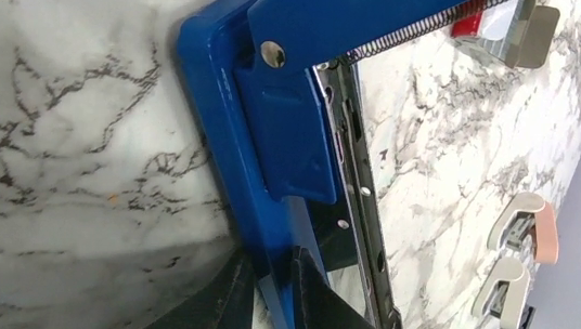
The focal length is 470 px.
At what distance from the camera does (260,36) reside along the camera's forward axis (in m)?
0.103

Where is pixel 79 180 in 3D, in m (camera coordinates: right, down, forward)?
(-0.045, 0.003, 0.101)

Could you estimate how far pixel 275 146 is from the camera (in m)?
0.120

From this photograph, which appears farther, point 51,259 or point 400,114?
point 400,114

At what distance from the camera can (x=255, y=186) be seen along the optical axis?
5.01 inches

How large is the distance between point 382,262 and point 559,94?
37.4cm

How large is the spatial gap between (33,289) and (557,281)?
774 millimetres

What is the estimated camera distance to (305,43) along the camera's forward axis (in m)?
0.097

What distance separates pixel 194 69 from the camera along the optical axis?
0.355 ft

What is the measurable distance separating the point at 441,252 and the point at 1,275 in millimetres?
270

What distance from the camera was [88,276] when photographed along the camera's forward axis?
0.109 m

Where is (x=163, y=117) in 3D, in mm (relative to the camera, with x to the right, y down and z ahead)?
(-30, -11, 113)

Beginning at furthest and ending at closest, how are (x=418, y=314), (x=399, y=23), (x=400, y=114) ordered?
(x=418, y=314) → (x=400, y=114) → (x=399, y=23)

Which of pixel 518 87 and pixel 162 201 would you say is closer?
pixel 162 201

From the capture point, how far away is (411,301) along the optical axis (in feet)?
0.958

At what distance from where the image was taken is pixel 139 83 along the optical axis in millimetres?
106

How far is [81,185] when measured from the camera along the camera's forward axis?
0.334 feet

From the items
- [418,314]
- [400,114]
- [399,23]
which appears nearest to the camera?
[399,23]

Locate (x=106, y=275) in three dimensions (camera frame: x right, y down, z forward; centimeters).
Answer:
(-4.5, 2.7, 11.3)

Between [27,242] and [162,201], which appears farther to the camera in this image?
[162,201]

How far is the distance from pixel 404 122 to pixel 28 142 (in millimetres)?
158

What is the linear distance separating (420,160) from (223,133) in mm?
144
